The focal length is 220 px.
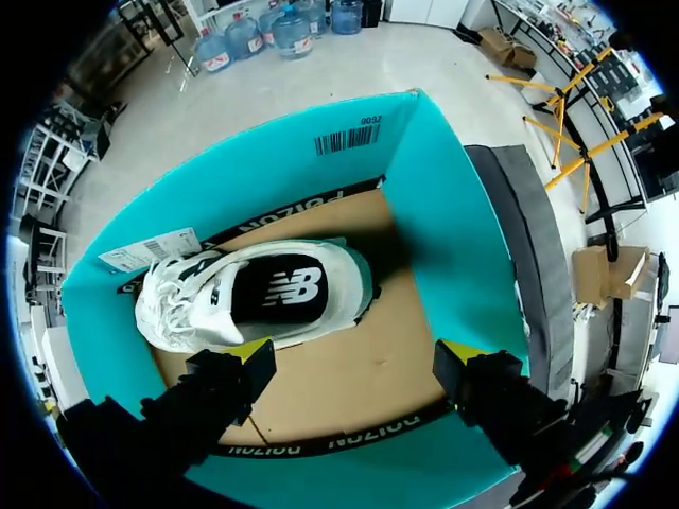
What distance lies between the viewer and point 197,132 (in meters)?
1.028

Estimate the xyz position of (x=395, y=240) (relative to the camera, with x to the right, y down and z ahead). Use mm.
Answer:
(43, -22, 237)

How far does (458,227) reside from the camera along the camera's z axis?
12.0 centimetres

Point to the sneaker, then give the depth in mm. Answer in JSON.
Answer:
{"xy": [256, 292], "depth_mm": 188}

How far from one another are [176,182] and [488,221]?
0.558ft

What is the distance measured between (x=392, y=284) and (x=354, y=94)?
1360 mm

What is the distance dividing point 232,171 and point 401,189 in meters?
0.135

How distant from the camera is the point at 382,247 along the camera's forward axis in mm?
236

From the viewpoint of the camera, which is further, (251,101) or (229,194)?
(251,101)

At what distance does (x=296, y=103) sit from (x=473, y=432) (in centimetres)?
153.5

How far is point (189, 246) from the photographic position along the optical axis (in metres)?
0.184

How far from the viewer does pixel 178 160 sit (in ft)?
3.335

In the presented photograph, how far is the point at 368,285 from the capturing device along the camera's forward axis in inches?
5.80

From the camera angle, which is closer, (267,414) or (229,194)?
(229,194)

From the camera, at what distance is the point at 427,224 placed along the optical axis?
162mm

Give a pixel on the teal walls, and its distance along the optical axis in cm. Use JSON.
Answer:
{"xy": [446, 212], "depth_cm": 12.8}

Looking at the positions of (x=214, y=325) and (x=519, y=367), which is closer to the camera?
(x=519, y=367)

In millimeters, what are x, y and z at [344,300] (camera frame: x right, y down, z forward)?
(-6, 22, 123)

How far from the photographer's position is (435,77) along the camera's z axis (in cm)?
114.5
